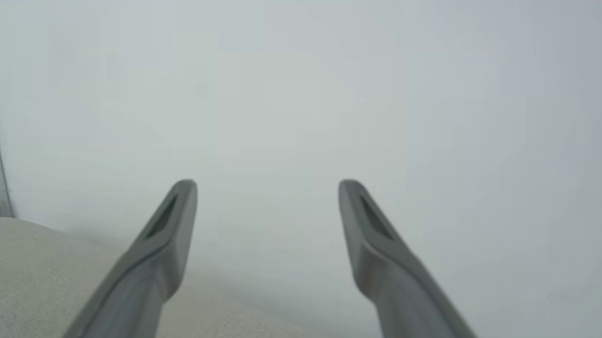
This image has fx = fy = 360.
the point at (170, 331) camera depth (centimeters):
40
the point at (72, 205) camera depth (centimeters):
81
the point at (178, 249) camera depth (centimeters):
8
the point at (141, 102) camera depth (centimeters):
65
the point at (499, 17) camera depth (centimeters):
43
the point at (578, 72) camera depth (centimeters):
42
